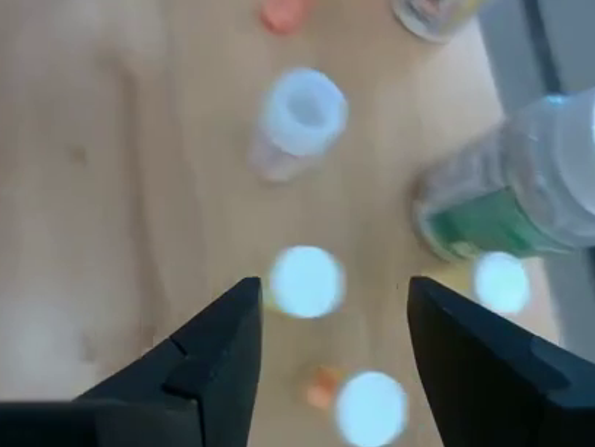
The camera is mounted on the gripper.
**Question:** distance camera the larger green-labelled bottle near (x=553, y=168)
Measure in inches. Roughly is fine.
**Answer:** 6 in

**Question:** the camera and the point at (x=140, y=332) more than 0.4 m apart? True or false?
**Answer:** false

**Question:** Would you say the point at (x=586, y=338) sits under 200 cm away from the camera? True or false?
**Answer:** true

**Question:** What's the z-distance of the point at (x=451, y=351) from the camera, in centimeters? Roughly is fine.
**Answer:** 8 cm

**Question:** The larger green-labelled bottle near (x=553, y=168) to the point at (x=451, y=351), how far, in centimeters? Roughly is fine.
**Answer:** 11 cm

